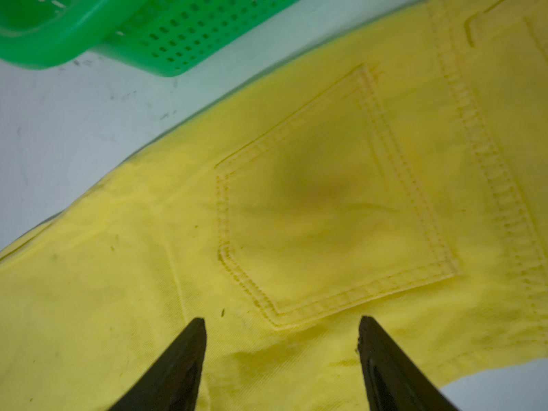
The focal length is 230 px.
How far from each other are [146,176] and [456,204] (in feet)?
0.73

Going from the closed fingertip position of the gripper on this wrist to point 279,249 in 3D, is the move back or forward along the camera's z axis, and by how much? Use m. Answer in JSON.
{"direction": "forward", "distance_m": 0.068}

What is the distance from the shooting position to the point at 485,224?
126 mm

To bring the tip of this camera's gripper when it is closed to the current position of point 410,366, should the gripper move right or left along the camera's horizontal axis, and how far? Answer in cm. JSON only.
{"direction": "right", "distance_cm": 3.9}

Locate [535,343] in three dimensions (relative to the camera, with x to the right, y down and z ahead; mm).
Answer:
(144, 71, 125)

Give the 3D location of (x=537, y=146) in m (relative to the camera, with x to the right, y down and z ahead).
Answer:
(0.143, -0.030, 0.120)

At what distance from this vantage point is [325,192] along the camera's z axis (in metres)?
0.15

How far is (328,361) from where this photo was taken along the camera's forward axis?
0.509ft

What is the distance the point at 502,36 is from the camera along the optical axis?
0.412 ft

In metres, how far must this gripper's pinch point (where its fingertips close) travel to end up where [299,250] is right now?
0.07

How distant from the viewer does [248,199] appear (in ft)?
0.55

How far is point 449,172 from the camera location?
0.437 feet

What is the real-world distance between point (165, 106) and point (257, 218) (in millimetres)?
118

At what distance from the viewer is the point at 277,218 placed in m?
0.16

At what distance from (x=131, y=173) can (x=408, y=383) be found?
21.8 centimetres

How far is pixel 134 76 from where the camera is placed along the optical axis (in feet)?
0.65

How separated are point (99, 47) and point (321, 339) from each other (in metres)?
0.21

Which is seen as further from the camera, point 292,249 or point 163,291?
point 163,291

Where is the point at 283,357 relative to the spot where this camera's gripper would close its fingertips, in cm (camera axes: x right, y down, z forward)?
(0.5, 5.0, 6.6)

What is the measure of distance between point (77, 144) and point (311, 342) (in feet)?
0.84

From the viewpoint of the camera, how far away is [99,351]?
0.669 feet

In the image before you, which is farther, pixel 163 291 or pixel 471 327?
pixel 163 291

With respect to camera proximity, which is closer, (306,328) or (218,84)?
(306,328)

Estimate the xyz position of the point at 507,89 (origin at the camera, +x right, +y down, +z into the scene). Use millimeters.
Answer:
(132, -61, 125)

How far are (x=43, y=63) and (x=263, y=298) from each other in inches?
6.75
